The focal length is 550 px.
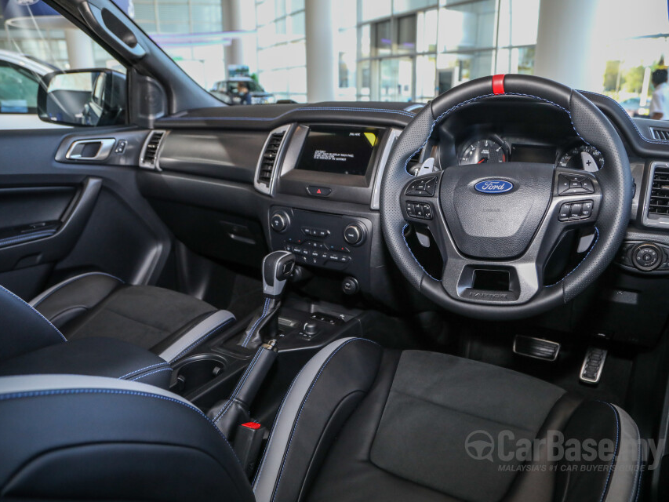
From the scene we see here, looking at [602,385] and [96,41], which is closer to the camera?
[602,385]

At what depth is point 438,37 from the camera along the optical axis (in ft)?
34.4

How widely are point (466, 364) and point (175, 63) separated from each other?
74.9 inches

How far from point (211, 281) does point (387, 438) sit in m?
1.70

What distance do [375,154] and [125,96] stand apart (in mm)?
1455

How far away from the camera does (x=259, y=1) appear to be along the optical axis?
17.6m

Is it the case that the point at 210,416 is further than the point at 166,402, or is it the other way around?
the point at 210,416

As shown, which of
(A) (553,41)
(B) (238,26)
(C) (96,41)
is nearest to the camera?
(C) (96,41)

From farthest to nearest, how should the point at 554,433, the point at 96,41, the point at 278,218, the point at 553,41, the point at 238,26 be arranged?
the point at 238,26 > the point at 553,41 > the point at 96,41 > the point at 278,218 > the point at 554,433

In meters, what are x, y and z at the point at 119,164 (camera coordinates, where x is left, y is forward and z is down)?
(0.95, 2.43, -0.38)

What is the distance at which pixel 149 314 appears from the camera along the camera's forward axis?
2.00 m

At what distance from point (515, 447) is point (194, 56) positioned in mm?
17296

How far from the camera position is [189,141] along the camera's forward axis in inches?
91.0

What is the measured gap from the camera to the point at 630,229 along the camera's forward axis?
146cm

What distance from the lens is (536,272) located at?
46.7 inches

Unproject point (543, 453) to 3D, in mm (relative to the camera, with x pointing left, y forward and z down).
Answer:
(-434, 1128, 421)

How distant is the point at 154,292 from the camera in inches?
84.7

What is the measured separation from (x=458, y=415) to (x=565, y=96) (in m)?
0.76

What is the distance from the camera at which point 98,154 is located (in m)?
2.34

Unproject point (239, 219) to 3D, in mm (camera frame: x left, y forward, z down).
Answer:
(380, 2192, -127)

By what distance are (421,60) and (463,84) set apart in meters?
10.5

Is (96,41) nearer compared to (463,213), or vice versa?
(463,213)

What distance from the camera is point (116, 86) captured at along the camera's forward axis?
2551 mm
